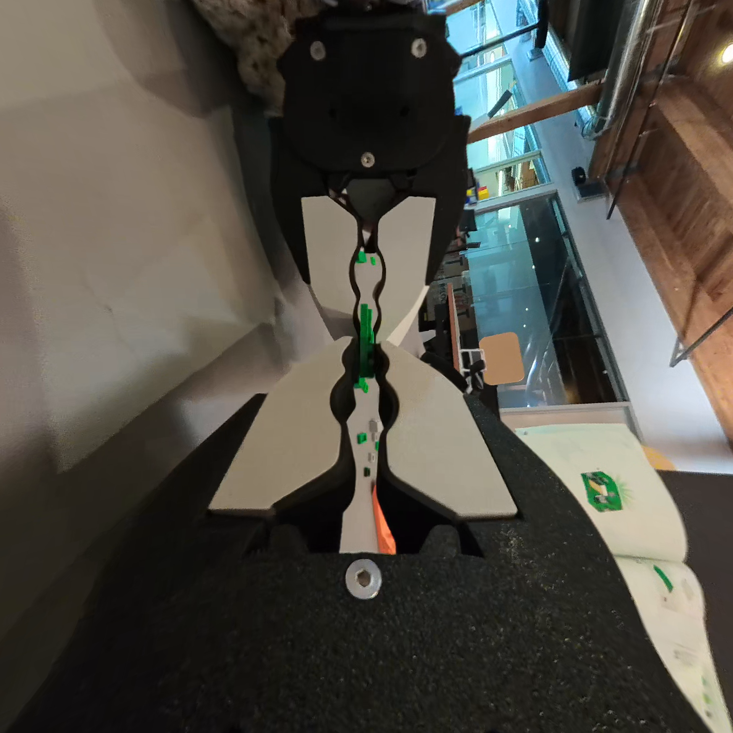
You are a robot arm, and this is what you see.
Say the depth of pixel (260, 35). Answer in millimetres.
140 millimetres
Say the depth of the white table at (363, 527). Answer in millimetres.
259 millimetres
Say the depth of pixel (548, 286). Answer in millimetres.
4498 millimetres
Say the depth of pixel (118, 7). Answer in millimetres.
106 millimetres
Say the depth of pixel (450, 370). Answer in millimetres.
559 millimetres
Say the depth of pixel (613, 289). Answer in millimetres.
4012 millimetres
